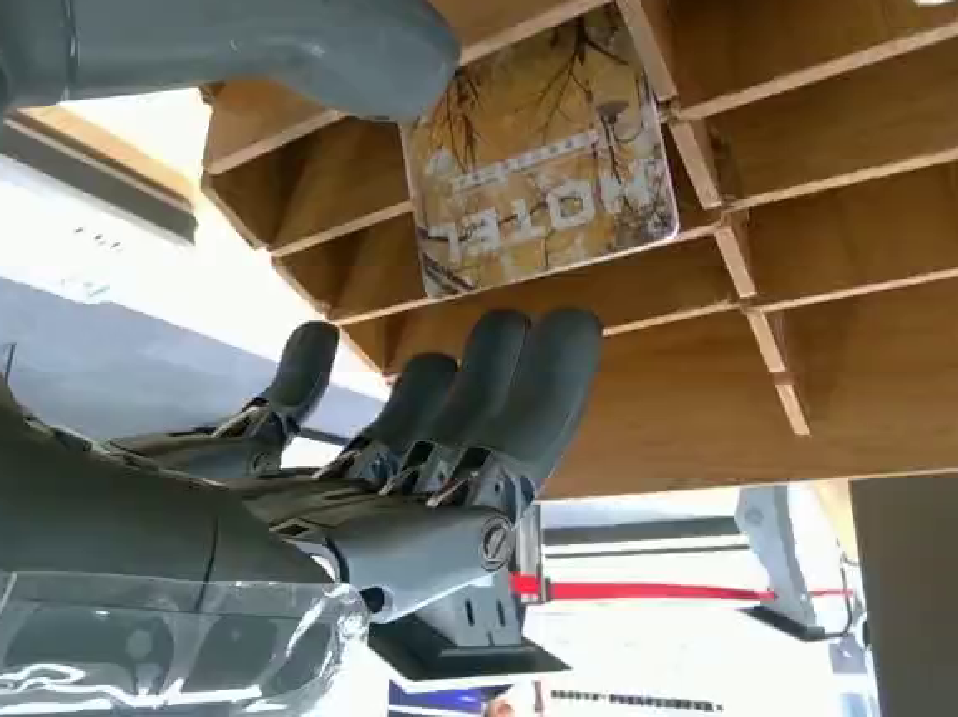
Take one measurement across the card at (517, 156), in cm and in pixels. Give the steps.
Real size ≈ 5.1 cm
Opposite edges: (411, 187), (662, 116)
Size in pixels = √((662 − 411)² + (187 − 116)²) = 261 px
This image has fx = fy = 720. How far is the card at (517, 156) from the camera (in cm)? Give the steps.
Depth = focal length × real size ÷ size in pixels = 720 × 5.1 ÷ 261 = 14.1 cm
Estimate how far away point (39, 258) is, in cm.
31.2
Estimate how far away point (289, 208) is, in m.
0.18
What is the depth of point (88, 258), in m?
0.31
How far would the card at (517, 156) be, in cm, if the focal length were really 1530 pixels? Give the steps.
Depth = focal length × real size ÷ size in pixels = 1530 × 5.1 ÷ 261 = 29.9 cm
